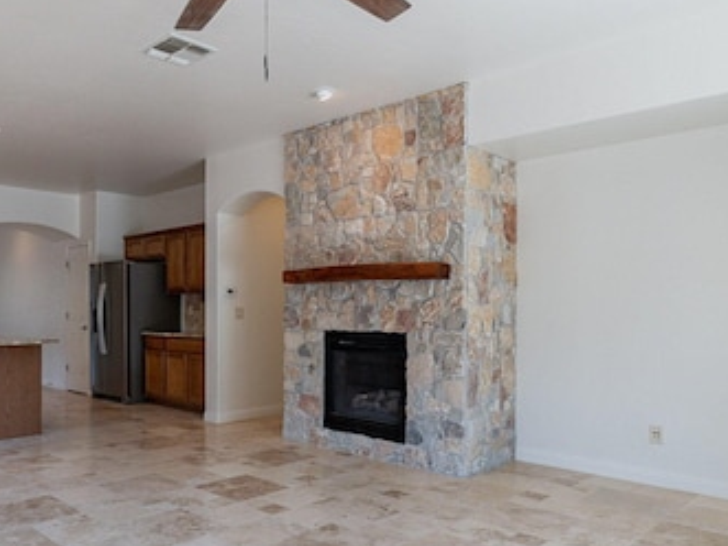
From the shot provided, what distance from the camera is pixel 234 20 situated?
11.2 feet

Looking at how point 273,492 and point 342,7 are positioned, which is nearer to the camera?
point 342,7

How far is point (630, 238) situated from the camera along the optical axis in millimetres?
4727

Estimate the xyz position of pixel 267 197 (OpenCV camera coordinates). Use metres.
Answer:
(-1.02, -0.76, 6.40)

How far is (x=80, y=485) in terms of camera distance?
3918 mm

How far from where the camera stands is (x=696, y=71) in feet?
12.3

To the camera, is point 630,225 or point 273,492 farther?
point 630,225

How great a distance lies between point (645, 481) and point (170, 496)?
3208 millimetres

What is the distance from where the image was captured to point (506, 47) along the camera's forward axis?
403 centimetres

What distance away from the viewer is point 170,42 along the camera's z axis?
12.0 feet

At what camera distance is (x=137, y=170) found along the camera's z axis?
6903 mm

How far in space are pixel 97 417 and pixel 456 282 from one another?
14.2 ft

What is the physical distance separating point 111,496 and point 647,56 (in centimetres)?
409

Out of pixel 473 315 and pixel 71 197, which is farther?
pixel 71 197

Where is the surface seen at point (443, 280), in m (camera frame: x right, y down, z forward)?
(0.53, 0.07, 4.64)

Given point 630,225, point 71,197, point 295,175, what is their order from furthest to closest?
point 71,197 > point 295,175 > point 630,225

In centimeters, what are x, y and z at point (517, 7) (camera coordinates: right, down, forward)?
(76, -136, 350)

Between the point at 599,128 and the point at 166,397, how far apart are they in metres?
5.49

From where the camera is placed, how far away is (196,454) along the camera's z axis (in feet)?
16.2

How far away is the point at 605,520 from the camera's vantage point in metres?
3.72

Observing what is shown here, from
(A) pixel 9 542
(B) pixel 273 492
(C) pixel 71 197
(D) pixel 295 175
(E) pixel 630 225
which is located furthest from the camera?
(C) pixel 71 197

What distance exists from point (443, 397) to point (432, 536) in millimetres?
1378

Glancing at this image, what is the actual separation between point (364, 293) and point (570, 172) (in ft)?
5.79
